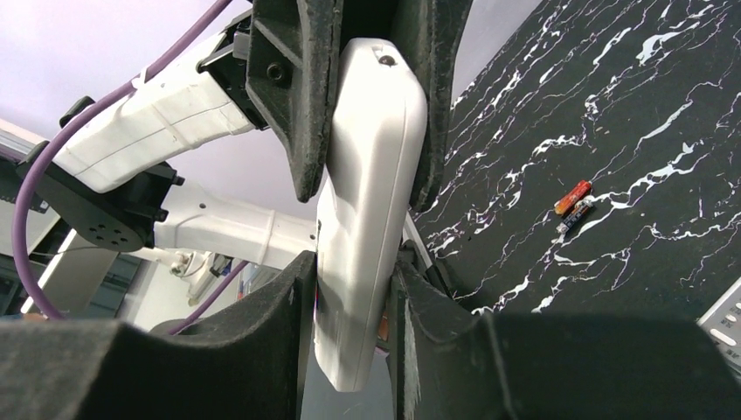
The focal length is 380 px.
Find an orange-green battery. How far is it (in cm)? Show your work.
Position in the image: (582, 188)
Edges: (555, 212), (589, 182)
Apparent span = sqrt((589 - 555)**2 + (212 - 182)**2) = 45 px
Real span ~ 4.5 cm
Depth = focal length * real span / apparent span = 380 * 4.5 / 45 = 38.0 cm
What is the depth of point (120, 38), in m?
0.560
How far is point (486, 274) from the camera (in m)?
0.449
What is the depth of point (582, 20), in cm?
51.7
